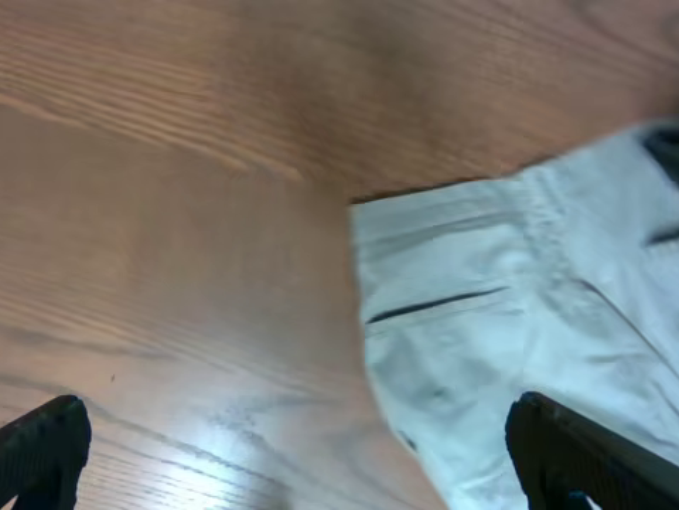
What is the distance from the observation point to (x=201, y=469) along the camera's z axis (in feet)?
1.269

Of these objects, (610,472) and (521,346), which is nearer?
(610,472)

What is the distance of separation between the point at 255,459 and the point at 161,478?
3.22 inches

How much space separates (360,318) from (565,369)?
193 mm

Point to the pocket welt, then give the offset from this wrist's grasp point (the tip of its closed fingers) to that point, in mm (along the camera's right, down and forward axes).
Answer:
[439, 302], offset (98, 9, 331)

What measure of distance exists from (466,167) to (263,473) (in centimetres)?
33.1

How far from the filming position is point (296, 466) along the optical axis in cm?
39.6

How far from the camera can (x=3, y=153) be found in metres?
0.393

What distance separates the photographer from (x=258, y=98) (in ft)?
1.399

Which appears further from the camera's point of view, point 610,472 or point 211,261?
point 211,261

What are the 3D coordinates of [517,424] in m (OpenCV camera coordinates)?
(0.036, 0.035, 0.097)

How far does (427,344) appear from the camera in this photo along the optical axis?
0.421 m

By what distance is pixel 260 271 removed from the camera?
0.410m

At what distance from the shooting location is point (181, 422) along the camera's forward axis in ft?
1.274

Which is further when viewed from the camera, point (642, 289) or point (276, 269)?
point (642, 289)

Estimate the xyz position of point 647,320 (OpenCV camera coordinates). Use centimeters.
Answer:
(28.3, 6.1, 44.7)

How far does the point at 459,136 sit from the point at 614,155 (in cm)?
15.2

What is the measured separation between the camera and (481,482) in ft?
1.357
